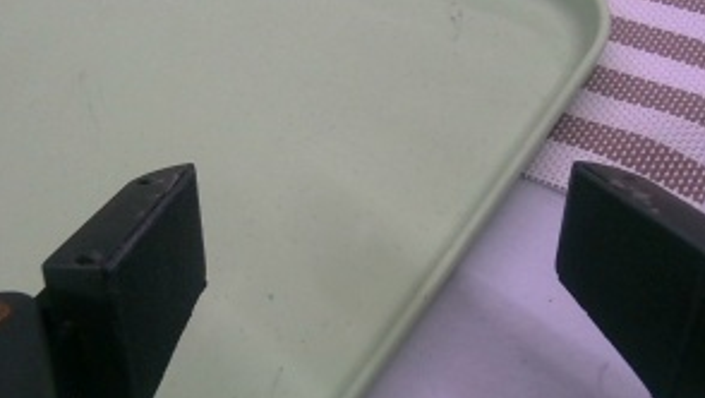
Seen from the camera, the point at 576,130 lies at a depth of 6 inches.
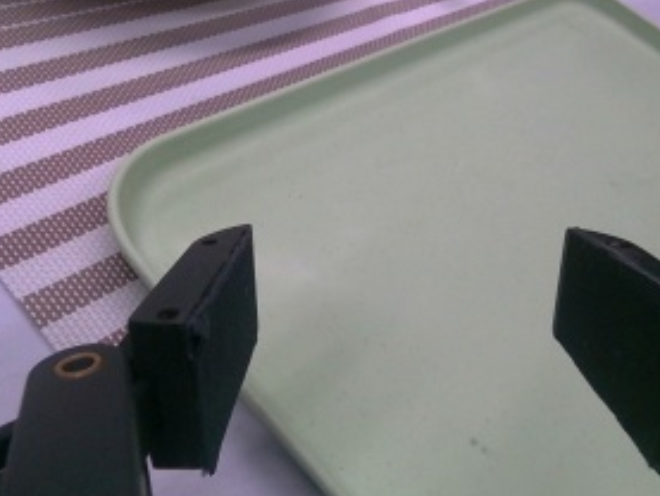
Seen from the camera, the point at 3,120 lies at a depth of 7 inches.
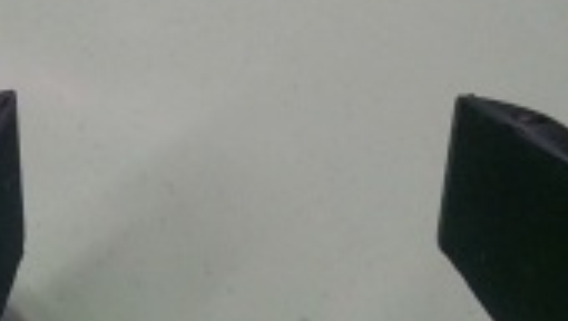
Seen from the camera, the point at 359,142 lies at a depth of 7 inches.
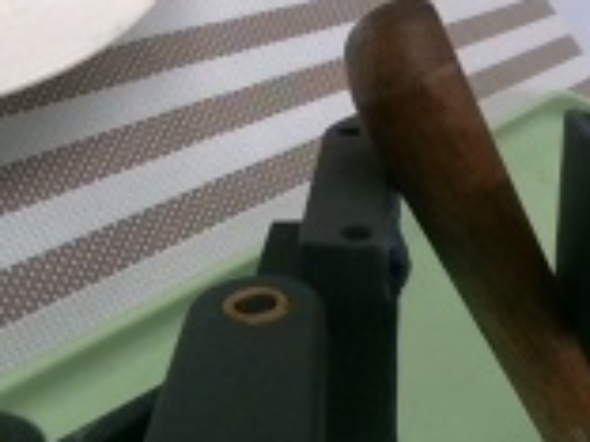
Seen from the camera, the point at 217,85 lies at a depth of 10 inches.
